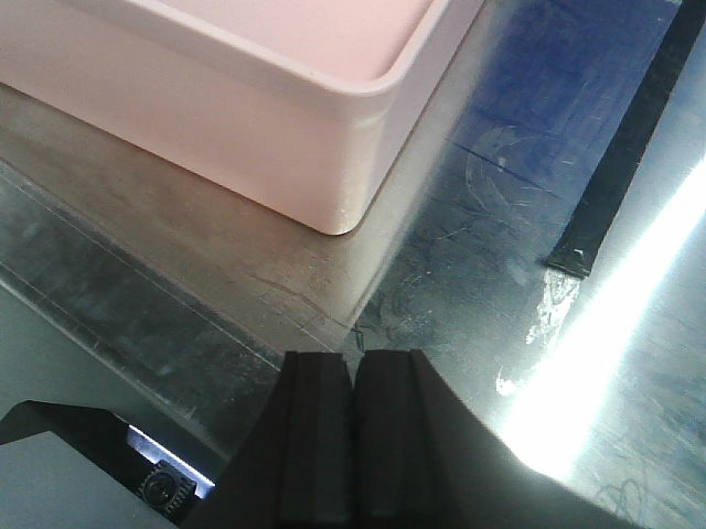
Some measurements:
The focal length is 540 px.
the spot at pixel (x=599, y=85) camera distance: 289mm
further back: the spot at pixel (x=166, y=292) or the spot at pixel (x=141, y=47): the spot at pixel (x=166, y=292)
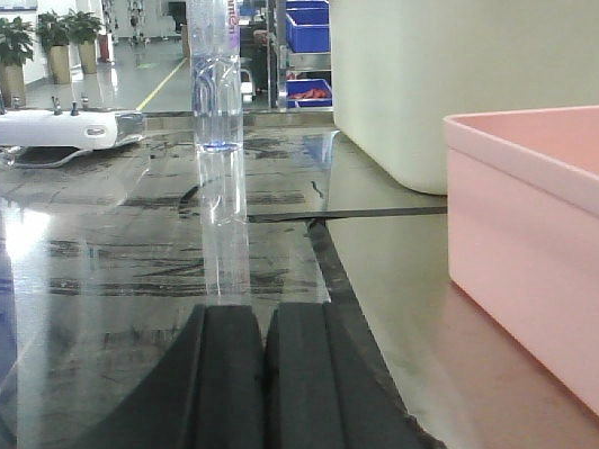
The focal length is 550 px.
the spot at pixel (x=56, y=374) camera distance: 267mm
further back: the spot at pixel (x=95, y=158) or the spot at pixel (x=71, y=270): the spot at pixel (x=95, y=158)
